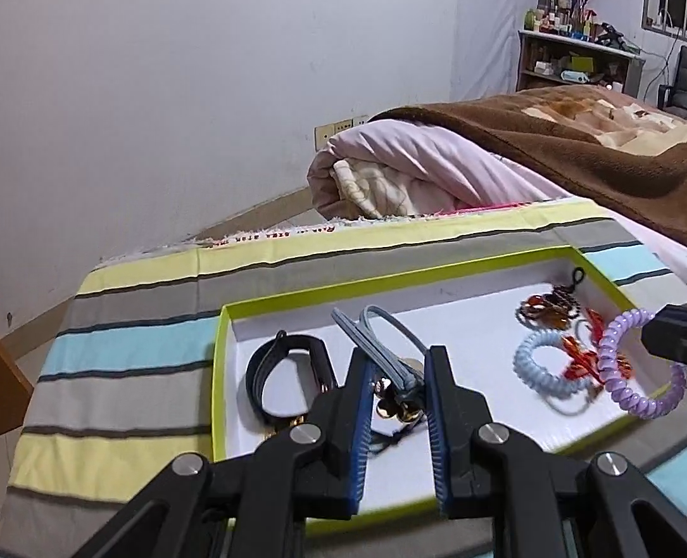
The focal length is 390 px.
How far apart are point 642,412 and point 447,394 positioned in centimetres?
10.5

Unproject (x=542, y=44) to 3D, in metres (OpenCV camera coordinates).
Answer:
(1.166, -1.431, 1.823)

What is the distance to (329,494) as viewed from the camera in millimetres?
66

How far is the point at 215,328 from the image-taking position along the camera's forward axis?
284 millimetres

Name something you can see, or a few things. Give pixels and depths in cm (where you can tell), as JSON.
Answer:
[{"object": "rolled quilt", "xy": [403, 171], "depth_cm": 59.7}, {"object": "white wall", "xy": [150, 44], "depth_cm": 84.2}, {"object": "tray", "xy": [223, 380], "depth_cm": 21.8}, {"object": "black band", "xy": [277, 367]}, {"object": "grey-blue cord", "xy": [384, 336]}, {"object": "pale blue coil", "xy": [549, 367], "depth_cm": 22.8}]

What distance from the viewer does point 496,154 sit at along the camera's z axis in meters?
0.561

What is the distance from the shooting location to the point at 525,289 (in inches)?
11.53

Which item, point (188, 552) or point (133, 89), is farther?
point (133, 89)

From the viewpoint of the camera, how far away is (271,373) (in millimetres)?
247

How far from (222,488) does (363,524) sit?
0.128m

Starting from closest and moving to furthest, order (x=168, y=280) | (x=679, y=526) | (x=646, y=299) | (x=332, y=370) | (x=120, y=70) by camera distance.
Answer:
1. (x=679, y=526)
2. (x=332, y=370)
3. (x=646, y=299)
4. (x=168, y=280)
5. (x=120, y=70)

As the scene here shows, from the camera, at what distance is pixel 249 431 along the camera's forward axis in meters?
0.211

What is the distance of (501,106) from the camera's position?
2.364ft

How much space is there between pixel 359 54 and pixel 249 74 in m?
0.452

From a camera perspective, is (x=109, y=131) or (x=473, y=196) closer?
(x=473, y=196)

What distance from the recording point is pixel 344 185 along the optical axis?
0.642 m

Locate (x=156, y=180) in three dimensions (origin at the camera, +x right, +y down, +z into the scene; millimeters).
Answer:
(-579, -288, 1069)

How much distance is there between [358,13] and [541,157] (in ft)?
3.358
